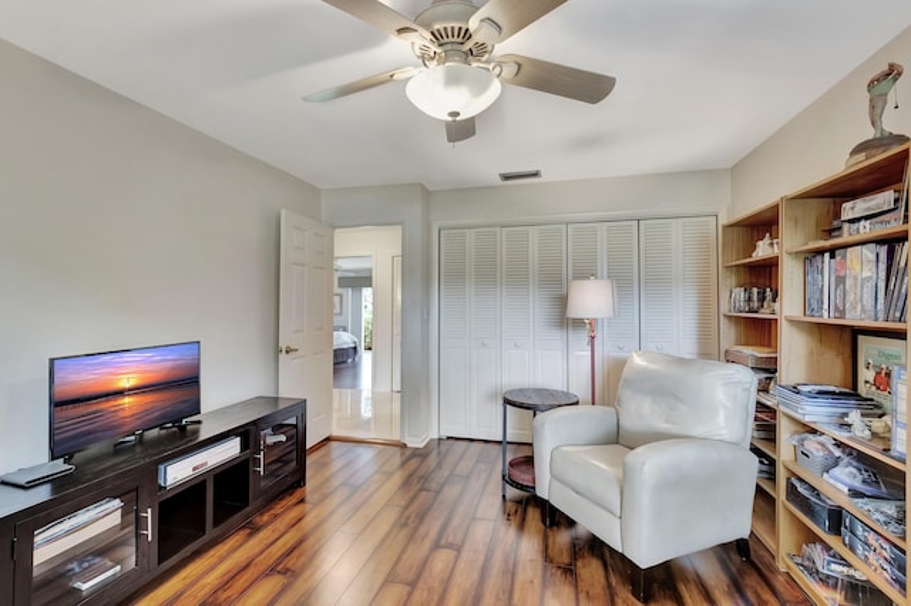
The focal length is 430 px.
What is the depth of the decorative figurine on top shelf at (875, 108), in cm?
161.9
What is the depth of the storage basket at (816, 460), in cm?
181.8
